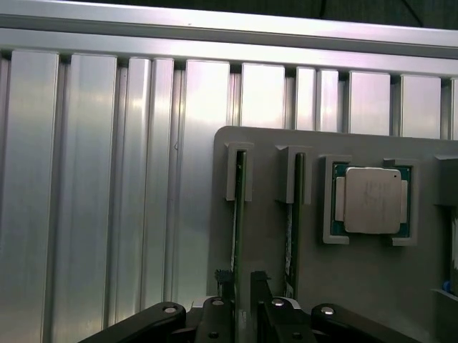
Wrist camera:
### Can you estimate how wide the square silver processor chip actually is in centimetres? Use a full sentence.
Width-wise, the square silver processor chip comes in at 3.8 cm.

